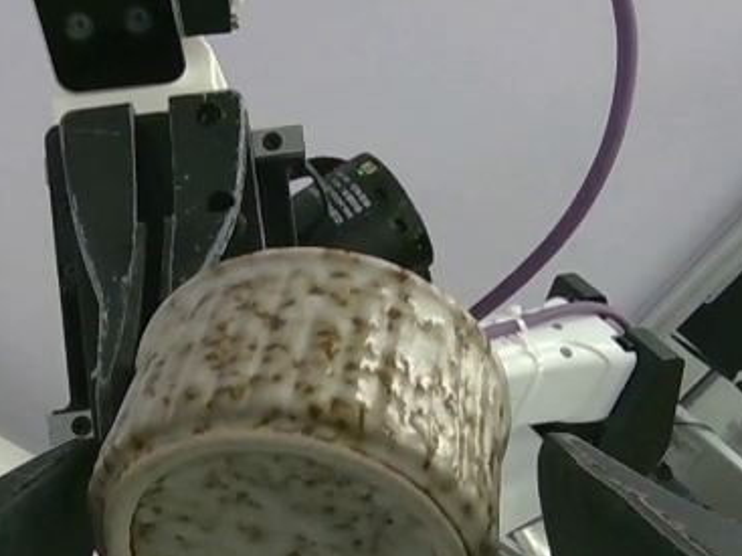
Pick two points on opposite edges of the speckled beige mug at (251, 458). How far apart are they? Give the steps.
Actual size ≈ 5.9 cm
Endpoints: (104, 445), (499, 481)
Apparent size = √((499 - 104)² + (481 - 445)²) = 397 px
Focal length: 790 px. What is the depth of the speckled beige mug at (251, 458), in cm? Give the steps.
Distance from the camera = focal length · actual size / apparent size = 790 · 5.9 / 397 = 11.7 cm
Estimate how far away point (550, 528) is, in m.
0.139
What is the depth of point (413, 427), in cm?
10.8
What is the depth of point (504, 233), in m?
0.765
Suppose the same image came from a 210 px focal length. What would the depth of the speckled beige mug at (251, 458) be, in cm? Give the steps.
Distance from the camera = focal length · actual size / apparent size = 210 · 5.9 / 397 = 3.1 cm
